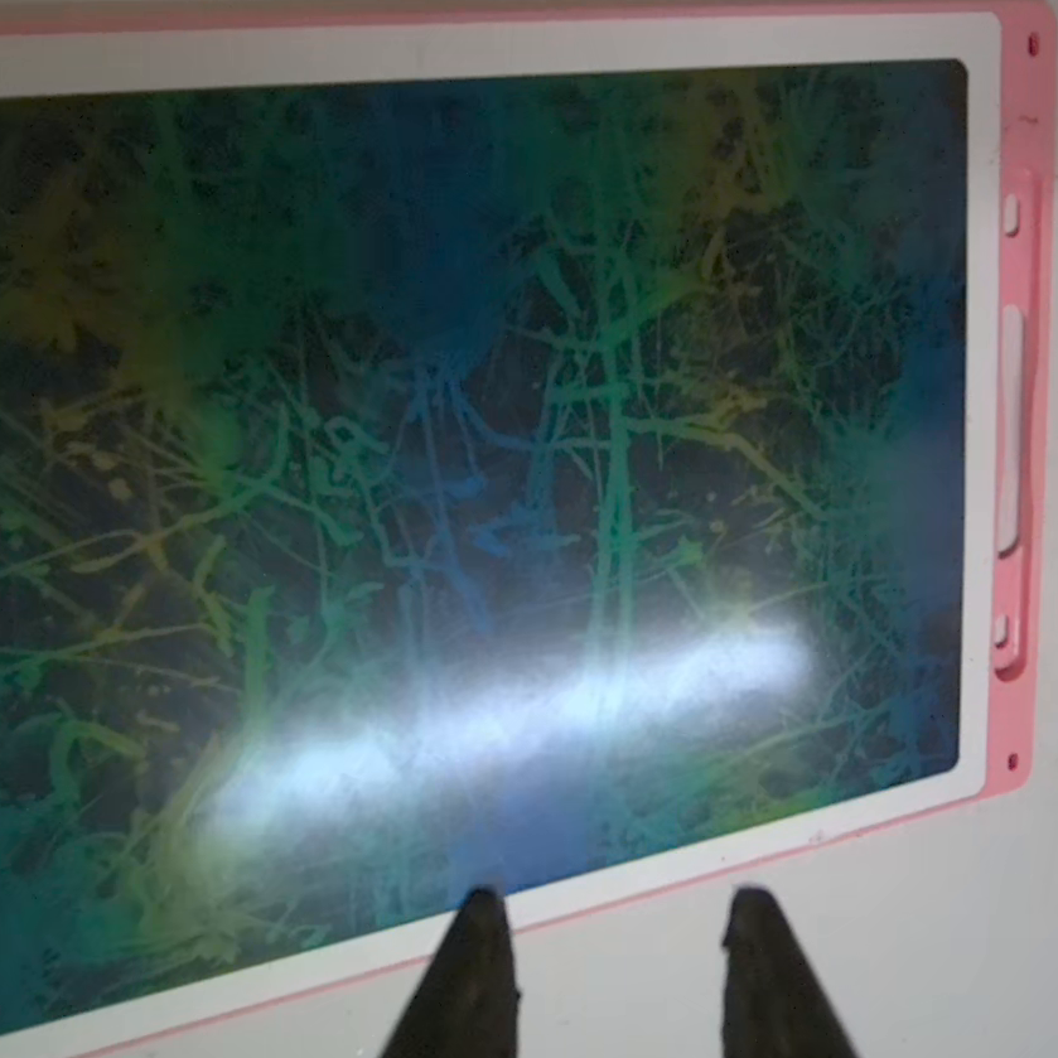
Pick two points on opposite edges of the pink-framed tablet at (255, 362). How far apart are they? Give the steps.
Physical size ≈ 19.3 cm
Edges: (248, 9), (270, 1000)
Size in the image = sqrt((270 - 248)^2 + (1000 - 9)^2) = 991 px
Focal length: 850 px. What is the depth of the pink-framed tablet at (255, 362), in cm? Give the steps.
Depth = focal length * physical size / size in the image = 850 * 19.3 / 991 = 16.6 cm
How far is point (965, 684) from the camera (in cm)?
22.6
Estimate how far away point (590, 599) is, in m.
0.192
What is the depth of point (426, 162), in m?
0.165
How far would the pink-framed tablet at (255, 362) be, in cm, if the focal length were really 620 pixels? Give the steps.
Depth = focal length * physical size / size in the image = 620 * 19.3 / 991 = 12.1 cm
